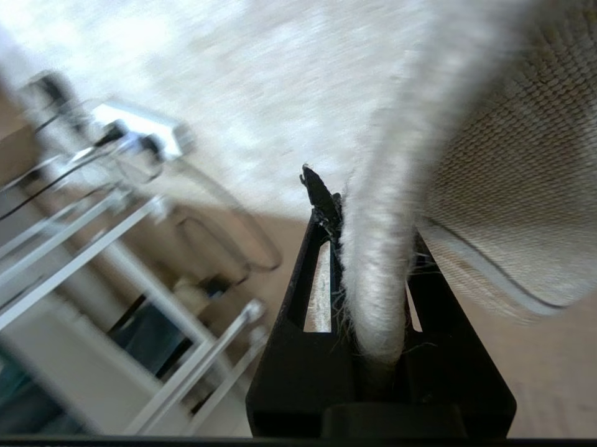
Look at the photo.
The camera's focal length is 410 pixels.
[INFO] the point at (32, 156) range from camera: 1305mm
[INFO] viewer distance to the point at (6, 133): 1105mm
[INFO] farther from camera (the point at (196, 250) vs the point at (36, 39)): The point at (196, 250)
[INFO] the point at (175, 426) distance from lens: 1032mm
[INFO] the point at (25, 423) distance to camera: 1188mm
[INFO] dist the point at (6, 133) to the point at (36, 39): 400mm
[INFO] the point at (119, 23) depth estimate: 613mm
